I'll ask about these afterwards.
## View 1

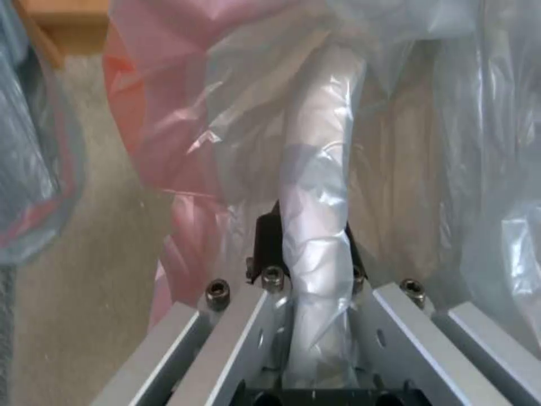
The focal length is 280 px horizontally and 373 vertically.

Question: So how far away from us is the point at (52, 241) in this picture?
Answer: about 12.6 inches

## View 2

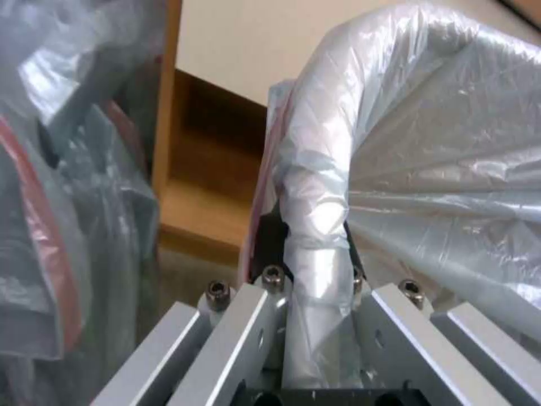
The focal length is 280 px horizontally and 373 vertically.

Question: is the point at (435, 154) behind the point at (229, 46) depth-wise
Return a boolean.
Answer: false

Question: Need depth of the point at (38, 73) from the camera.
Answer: about 11.8 inches

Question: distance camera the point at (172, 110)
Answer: about 12.4 inches

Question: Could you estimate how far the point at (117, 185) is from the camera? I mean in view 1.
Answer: about 13.6 inches

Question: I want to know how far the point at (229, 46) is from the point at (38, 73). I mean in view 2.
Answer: about 8.7 inches

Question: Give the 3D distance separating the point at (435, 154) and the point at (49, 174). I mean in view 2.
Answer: about 11.2 inches

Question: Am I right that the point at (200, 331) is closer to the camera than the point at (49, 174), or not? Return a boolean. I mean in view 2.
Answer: true

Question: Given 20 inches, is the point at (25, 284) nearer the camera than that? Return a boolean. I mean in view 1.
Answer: true

